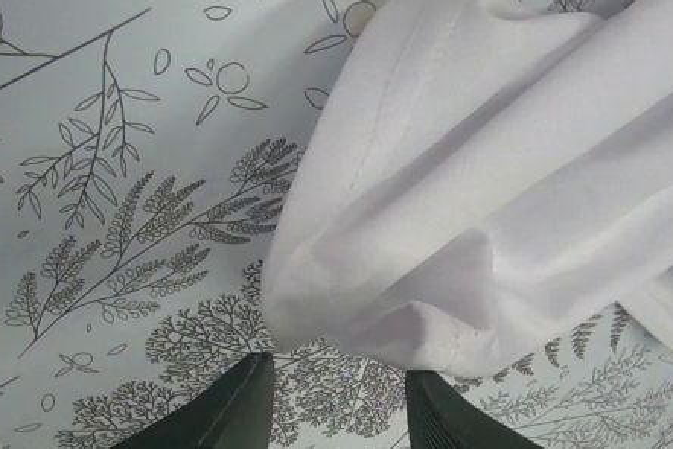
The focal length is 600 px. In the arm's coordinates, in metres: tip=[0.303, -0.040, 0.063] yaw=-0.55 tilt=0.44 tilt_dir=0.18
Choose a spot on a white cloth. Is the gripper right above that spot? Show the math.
White cloth: pixel (515, 169)
Going straight down, the gripper lands at: (283, 268)
Offset right in the picture ≈ 0.049 m
Offset up in the picture ≈ 0.043 m
Picture right, in the arm's axes = (cos(yaw), sin(yaw)) = (cos(-0.55), sin(-0.55)) = (0.853, -0.523)
Picture up, in the arm's axes = (-sin(yaw), cos(yaw)) = (0.523, 0.853)
Move = offset right · picture right + offset up · picture up = 0.049 · (0.853, -0.523) + 0.043 · (0.523, 0.853) = (0.064, 0.011) m
Target = tip + move = (0.303, -0.040) + (0.064, 0.011) = (0.367, -0.029) m
Length of the move = √(0.064² + 0.011²) = 0.065 m
Lined up (within 0.02 m)? 0.065 ≥ 0.02, so no
